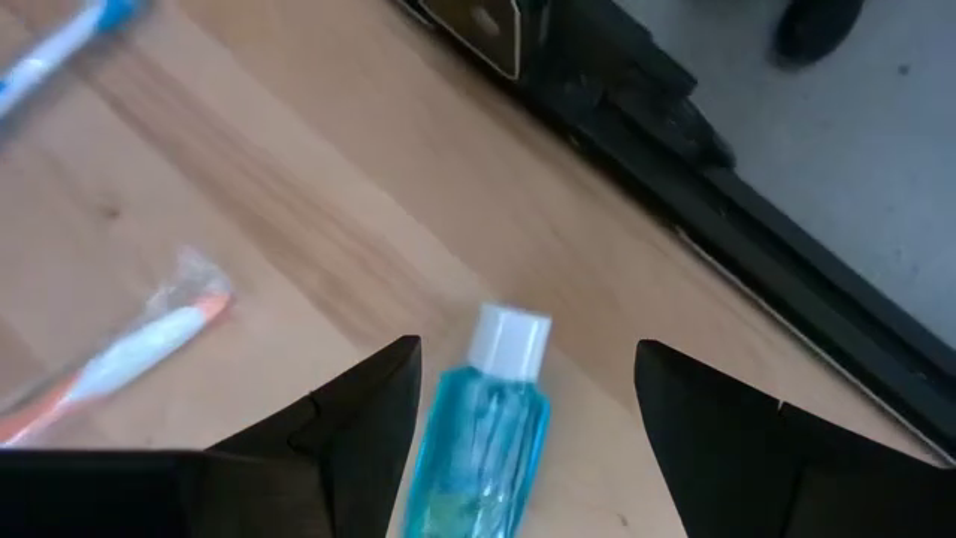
Starting at the middle of the photo, does the path to the orange-and-white toothbrush seen at [121, 359] head towards or away from the left border? Towards
Would a person facing the camera see the orange-and-white toothbrush seen at [121, 359] to the right of the small blue bottle seen at [481, 426]? Yes
